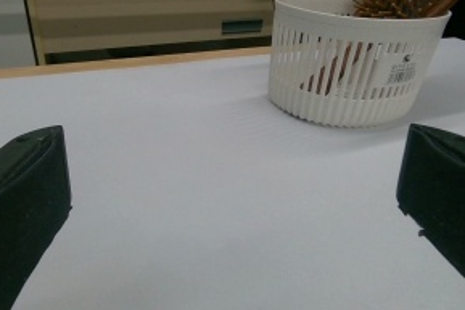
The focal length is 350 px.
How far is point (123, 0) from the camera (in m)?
1.39
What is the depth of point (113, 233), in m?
0.20
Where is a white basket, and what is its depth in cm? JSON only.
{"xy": [361, 97], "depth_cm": 30.0}
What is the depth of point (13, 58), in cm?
131.9
